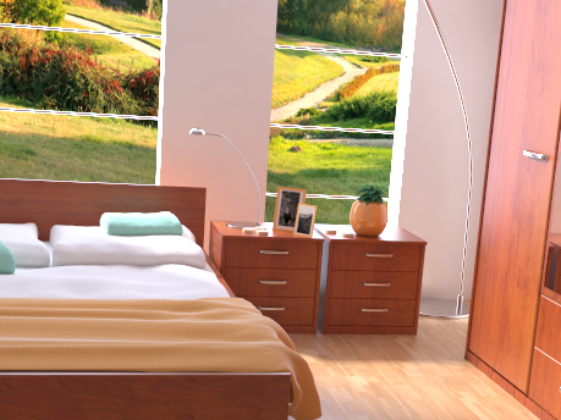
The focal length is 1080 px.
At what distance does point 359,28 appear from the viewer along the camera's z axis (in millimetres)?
7148

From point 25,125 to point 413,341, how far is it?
3402mm

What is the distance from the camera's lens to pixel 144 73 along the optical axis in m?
7.15

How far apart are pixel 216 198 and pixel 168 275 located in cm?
105

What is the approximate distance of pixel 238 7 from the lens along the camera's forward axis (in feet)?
16.8

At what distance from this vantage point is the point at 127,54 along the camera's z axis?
7.12 meters

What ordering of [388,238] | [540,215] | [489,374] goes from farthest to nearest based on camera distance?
[388,238] > [489,374] > [540,215]

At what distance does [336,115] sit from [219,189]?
2.17 m

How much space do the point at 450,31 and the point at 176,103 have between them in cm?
138

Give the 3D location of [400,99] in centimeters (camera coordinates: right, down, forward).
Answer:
(60, -55, 549)

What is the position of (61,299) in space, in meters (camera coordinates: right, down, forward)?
(-0.72, 0.30, 3.61)

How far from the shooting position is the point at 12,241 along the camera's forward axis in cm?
437

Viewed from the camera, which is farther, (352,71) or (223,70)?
(352,71)

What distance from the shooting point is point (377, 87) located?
7.19 metres

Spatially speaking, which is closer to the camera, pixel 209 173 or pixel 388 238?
pixel 388 238

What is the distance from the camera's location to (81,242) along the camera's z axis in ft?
14.4

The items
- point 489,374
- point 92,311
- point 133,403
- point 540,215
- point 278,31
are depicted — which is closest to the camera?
point 133,403

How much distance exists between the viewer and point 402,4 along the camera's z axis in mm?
7104

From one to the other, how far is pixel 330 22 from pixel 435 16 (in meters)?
1.91

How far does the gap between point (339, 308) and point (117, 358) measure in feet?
5.81

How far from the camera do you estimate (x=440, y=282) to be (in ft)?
18.2

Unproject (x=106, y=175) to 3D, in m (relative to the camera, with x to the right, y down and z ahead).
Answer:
(-1.13, -0.22, 7.21)

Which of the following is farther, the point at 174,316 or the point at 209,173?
the point at 209,173
